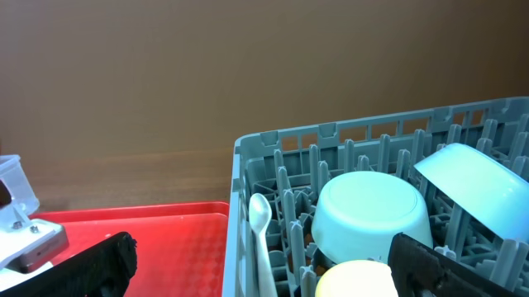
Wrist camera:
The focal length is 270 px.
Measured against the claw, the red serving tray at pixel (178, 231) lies left.
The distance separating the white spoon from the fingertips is 0.234 m.
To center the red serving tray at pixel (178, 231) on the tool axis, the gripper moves 0.124 m to the left and 0.205 m down.
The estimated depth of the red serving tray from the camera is 0.394 m.
